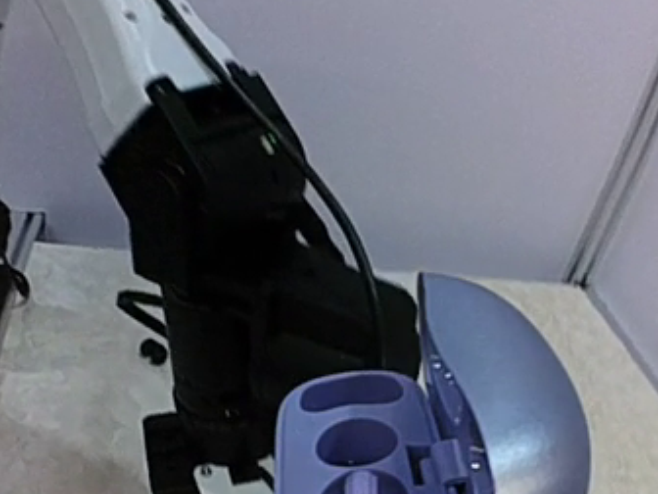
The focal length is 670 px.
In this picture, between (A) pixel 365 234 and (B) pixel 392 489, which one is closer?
(B) pixel 392 489

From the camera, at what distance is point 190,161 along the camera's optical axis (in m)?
0.263

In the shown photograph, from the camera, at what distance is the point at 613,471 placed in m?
0.583

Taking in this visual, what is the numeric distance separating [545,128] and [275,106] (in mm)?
578

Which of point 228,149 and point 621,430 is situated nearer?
point 228,149

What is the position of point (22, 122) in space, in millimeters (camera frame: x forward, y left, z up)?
(683, 341, 138)

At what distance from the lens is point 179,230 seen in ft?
0.894

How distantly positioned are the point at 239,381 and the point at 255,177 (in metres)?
0.100

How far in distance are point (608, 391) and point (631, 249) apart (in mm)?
231

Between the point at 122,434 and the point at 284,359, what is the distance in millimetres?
289

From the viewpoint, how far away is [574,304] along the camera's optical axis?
0.833m

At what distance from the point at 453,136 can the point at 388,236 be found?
152 millimetres

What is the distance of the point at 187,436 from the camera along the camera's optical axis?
1.133 ft

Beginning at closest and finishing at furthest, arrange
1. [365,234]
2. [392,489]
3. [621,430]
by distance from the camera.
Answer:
[392,489]
[621,430]
[365,234]

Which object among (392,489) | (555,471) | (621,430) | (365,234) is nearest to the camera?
(555,471)

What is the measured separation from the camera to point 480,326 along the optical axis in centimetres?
9.0

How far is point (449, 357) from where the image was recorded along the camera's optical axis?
8.6 centimetres

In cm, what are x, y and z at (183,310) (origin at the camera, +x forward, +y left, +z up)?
(30.1, 6.7, -2.9)

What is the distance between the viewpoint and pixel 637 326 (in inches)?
31.66

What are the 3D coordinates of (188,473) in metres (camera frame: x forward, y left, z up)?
(0.342, 0.077, -0.121)

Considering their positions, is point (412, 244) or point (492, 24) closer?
point (492, 24)

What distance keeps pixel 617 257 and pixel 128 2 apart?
0.765 meters

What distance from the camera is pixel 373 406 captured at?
4.31 inches
